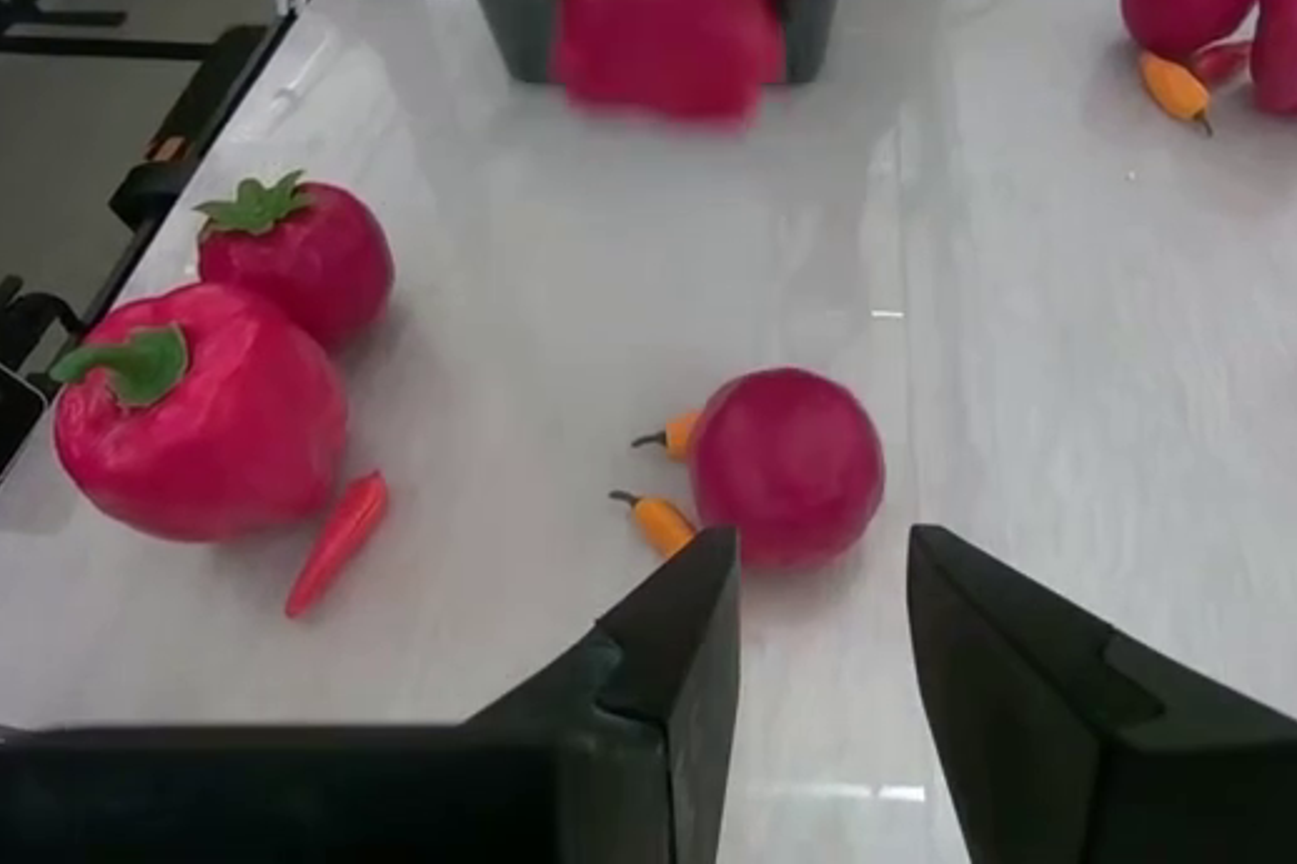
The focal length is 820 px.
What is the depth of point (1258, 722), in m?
0.061
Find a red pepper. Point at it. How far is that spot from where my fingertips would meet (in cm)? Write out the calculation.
Where the fingertips would meet: at (831, 557), depth ≈ 10.9 cm
Red pepper: at (204, 399), depth ≈ 24.2 cm
Ahead = object depth - fingertip depth = 24.2 - 10.9 = 13.3 cm
Right of the fingertips ≈ -17.6 cm
Down from the fingertips ≈ -2.4 cm
Distance = √(ahead² + right² + down²) = √(13.3² + (-17.6)² + (-2.4)²) = 22.2 cm
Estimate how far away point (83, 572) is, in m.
0.293
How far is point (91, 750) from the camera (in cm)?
3.4
